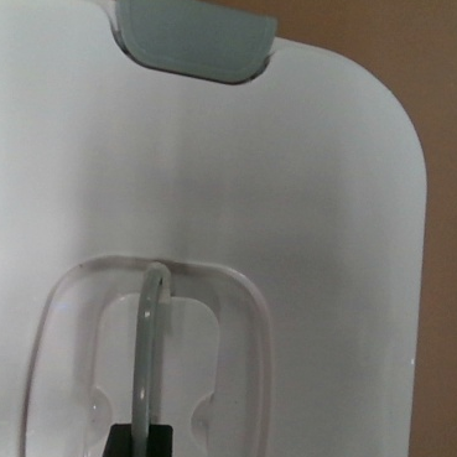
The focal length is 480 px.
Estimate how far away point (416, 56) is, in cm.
37.7
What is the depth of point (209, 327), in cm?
21.2
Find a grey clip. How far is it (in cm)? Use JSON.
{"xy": [178, 35], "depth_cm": 21.1}
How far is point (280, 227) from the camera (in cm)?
21.9
